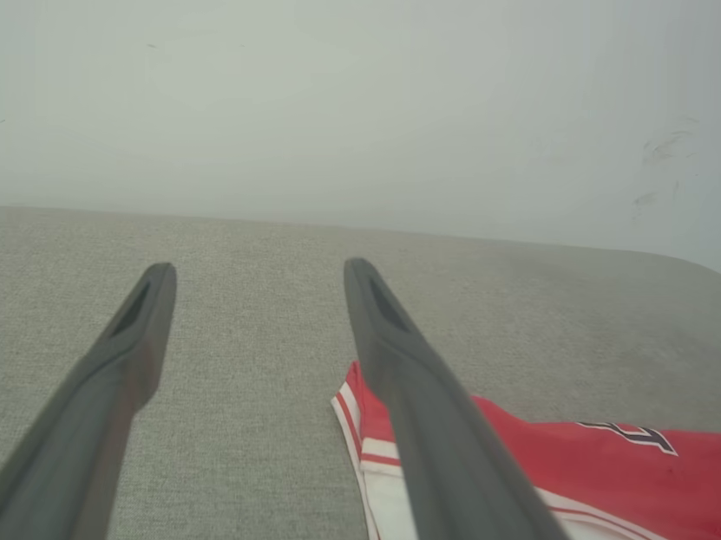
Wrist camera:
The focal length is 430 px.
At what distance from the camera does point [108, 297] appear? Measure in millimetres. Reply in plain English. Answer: 313 millimetres from the camera.
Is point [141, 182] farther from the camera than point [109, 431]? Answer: yes
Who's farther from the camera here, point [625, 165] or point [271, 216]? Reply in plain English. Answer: Point [625, 165], it's more distant.
